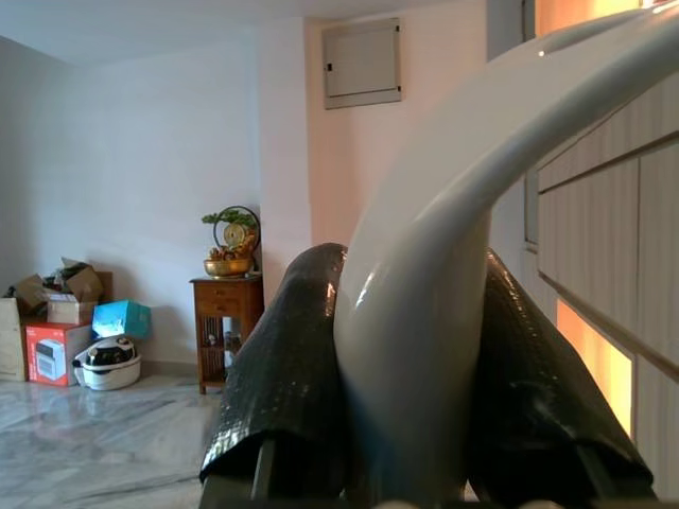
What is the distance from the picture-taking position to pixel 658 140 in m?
0.687

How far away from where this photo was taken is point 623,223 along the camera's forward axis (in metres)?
0.807

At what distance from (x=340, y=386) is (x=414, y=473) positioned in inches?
0.69

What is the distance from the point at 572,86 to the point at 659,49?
1.1 centimetres

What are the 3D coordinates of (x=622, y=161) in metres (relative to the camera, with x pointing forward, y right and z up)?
(0.813, 0.541, 0.166)

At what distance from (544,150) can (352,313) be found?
4.4 cm

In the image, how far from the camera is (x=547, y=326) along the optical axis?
0.215 feet

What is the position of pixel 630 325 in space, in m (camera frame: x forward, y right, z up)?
(0.777, 0.532, -0.138)

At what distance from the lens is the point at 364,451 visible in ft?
0.202

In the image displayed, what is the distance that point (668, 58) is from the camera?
62 millimetres

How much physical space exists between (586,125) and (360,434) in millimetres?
61

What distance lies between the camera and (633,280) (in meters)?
0.768

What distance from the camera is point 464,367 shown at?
0.197ft

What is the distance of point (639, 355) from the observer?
2.439ft

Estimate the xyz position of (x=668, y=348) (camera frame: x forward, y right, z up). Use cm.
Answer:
(64.3, 49.7, -14.9)

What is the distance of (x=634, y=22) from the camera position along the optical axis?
0.063 m
